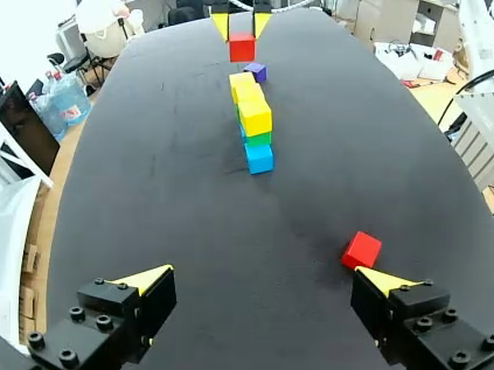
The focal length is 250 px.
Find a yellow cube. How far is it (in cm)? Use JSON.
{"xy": [255, 111], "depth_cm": 26.0}
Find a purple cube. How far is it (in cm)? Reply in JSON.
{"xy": [263, 76], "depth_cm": 43.2}
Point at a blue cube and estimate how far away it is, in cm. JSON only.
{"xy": [259, 156], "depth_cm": 30.2}
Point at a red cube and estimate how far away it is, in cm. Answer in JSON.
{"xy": [361, 253], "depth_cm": 22.7}
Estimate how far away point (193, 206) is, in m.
0.299
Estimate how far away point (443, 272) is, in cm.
22.8
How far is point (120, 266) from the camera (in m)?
0.253
